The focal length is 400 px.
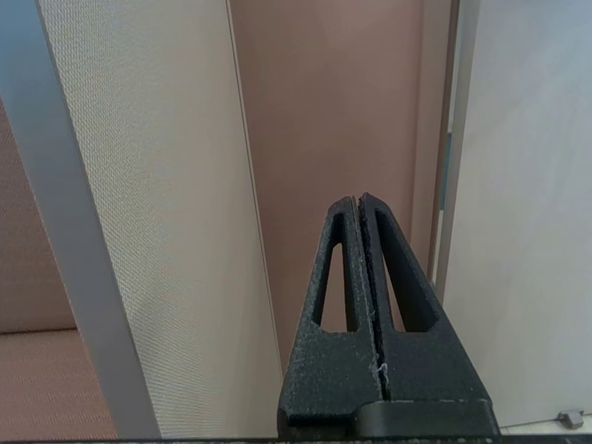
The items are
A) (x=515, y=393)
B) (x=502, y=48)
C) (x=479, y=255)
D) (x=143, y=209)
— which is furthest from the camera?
(x=515, y=393)

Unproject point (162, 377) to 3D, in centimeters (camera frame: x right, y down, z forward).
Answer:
(-6.1, 7.1, 18.5)

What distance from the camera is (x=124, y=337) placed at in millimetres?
160

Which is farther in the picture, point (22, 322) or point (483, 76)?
point (22, 322)

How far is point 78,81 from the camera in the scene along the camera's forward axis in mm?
134

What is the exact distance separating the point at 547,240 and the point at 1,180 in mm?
741

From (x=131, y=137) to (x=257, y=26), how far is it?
0.381 m

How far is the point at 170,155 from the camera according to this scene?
21.8 cm

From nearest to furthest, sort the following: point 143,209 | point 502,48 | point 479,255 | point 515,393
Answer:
1. point 143,209
2. point 502,48
3. point 479,255
4. point 515,393

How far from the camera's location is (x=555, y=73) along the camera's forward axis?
0.476 metres

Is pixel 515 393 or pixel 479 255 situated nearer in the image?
pixel 479 255

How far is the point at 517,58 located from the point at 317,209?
330mm

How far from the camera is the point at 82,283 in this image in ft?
0.489

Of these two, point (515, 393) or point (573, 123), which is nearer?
point (573, 123)

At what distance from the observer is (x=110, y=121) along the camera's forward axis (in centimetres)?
15.5

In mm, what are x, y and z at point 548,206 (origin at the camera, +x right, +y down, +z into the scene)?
(369, -23, 562)

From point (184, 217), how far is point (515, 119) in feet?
1.507

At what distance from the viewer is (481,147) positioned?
0.519 metres

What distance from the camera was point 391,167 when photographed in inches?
23.11

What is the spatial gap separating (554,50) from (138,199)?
1.694ft

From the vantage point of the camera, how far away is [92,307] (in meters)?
0.153

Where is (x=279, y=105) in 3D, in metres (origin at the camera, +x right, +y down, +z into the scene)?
(-0.022, -0.156, 0.540)
